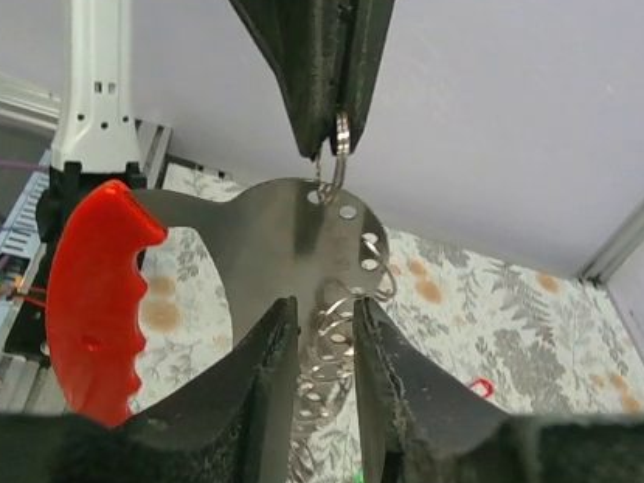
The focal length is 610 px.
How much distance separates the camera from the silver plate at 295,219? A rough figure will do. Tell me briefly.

The depth is 16 cm.

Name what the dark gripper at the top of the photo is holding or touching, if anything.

a curved piece of metal wire

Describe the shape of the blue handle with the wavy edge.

The handle with the wavy edge is red, not blue, and it is long and curved with finger-like notches.

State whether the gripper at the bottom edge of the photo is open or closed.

It is partly open, with a gap between its two dark fingers.

